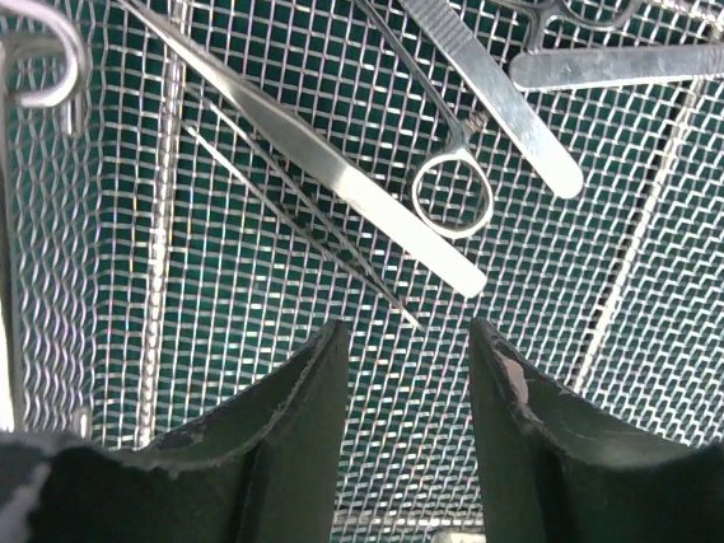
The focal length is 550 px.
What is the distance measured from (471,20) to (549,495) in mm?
134

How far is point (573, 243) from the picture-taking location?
18.4 cm

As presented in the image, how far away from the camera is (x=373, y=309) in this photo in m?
0.18

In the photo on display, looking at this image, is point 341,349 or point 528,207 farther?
point 528,207

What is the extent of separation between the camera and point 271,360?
188mm

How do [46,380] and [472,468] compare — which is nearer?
[46,380]

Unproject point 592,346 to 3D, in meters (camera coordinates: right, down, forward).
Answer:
(0.087, 0.028, 0.201)

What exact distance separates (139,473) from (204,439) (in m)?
0.03

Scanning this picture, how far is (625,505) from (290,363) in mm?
76

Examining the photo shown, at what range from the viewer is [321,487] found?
0.10 meters

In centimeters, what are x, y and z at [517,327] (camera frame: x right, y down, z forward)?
(5.7, 2.0, 19.6)

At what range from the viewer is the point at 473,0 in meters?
0.15

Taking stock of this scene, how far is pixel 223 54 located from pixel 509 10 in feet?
0.26

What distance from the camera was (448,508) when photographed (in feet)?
0.74

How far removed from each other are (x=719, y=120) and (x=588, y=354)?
0.307 ft

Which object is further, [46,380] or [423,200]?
[423,200]

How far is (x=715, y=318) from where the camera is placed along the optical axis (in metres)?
0.20

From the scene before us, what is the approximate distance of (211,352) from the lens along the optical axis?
0.19 meters

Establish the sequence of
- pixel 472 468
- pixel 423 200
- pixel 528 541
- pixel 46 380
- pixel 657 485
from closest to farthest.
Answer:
pixel 657 485, pixel 528 541, pixel 46 380, pixel 423 200, pixel 472 468

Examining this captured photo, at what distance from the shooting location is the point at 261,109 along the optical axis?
0.15 meters

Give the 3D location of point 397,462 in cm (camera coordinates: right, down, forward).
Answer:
(1.4, 7.4, 21.4)

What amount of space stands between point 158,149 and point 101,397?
0.09 m

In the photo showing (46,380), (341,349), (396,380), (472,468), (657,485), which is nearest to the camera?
(657,485)
